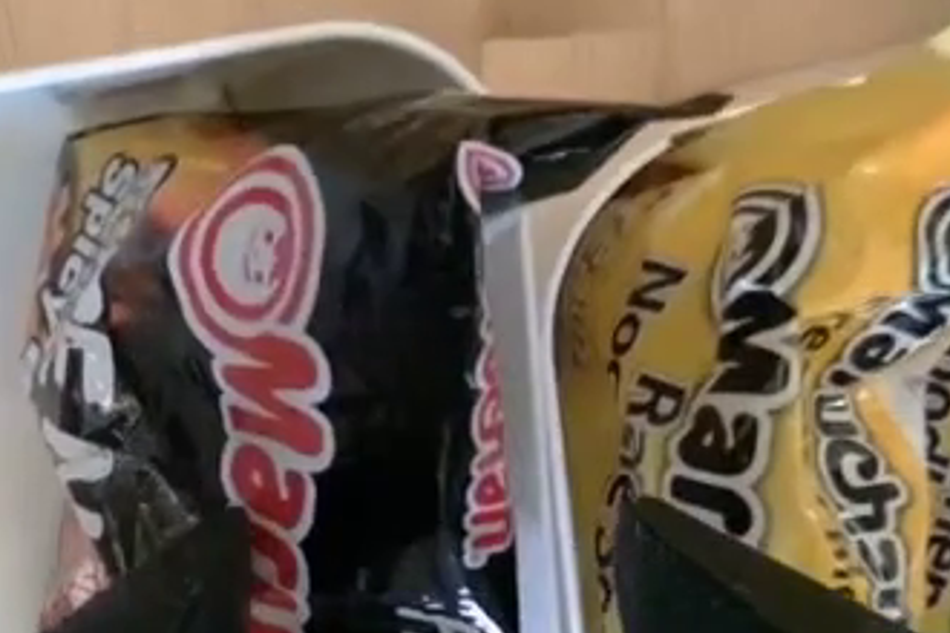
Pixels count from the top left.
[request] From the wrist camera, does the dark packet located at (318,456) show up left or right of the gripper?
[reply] left
